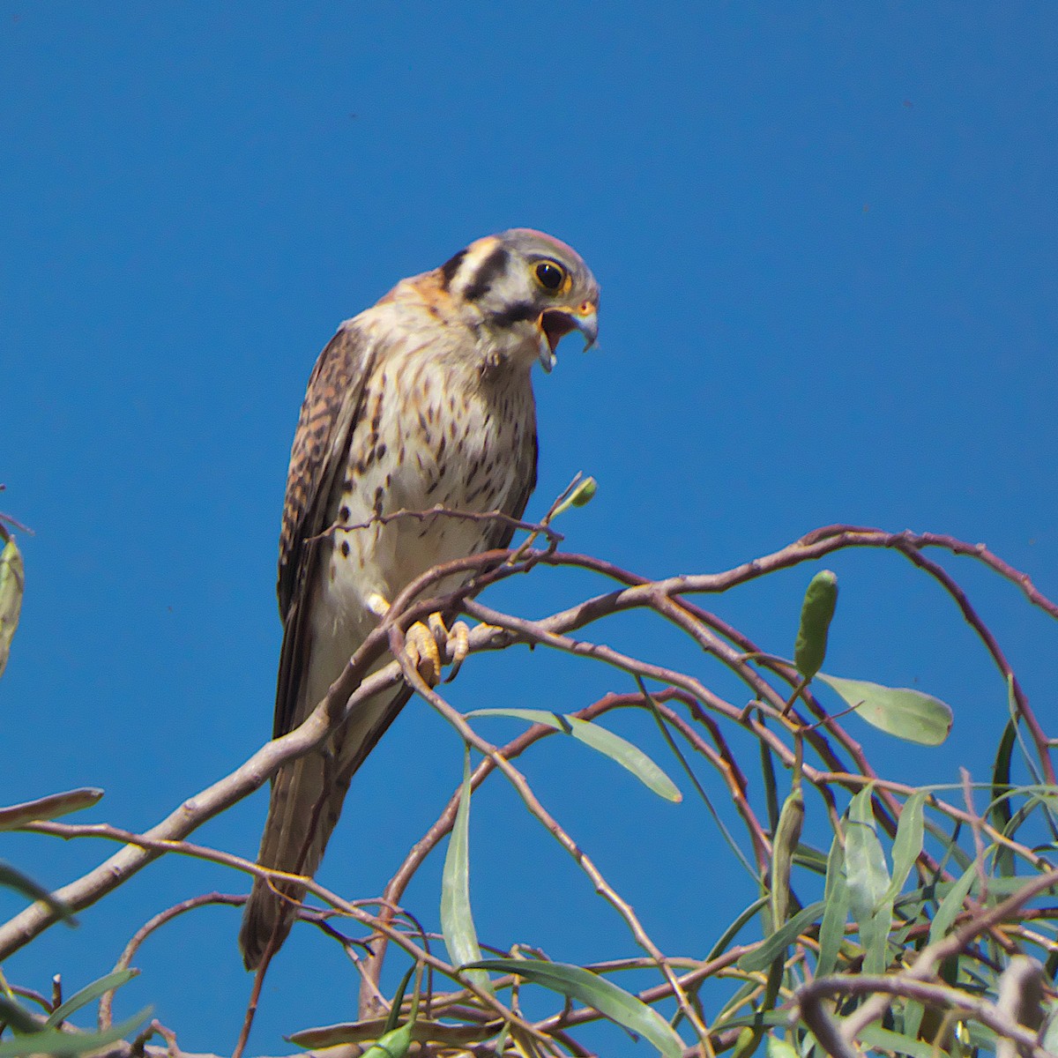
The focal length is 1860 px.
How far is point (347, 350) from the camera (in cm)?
54.0
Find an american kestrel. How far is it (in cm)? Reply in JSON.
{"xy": [382, 461], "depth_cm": 52.7}
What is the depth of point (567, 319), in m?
0.535
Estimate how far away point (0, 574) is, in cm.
35.7
